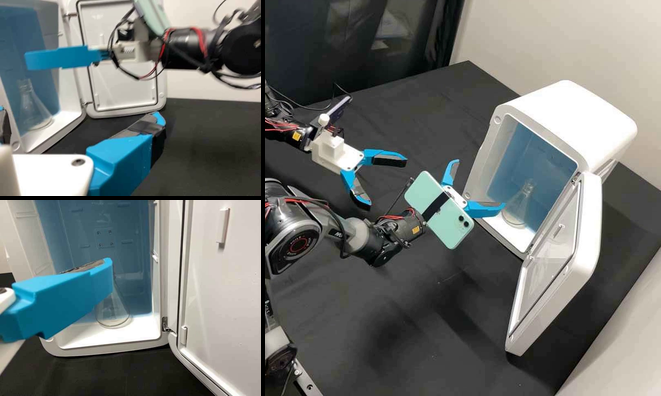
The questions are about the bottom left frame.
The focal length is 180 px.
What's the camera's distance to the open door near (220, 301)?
about 226 mm
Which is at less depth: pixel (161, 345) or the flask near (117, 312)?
pixel (161, 345)
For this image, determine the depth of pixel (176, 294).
about 295 mm
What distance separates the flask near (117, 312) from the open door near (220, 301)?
about 288 mm
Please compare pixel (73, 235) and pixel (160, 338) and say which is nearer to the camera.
pixel (160, 338)
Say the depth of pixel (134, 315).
about 455 mm
